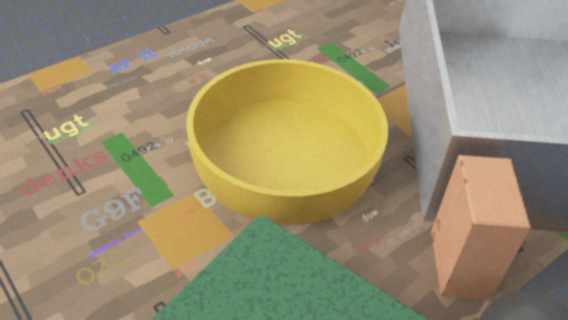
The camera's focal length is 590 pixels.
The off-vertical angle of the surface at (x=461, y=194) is 1 degree.
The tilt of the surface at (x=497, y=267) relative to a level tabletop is 90 degrees.
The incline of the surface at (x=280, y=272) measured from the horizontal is 0 degrees.
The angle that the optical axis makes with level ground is 46 degrees.
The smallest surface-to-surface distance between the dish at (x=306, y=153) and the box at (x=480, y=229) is 4cm.
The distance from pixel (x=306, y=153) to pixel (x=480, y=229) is 12cm.
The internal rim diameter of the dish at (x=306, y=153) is 10cm.
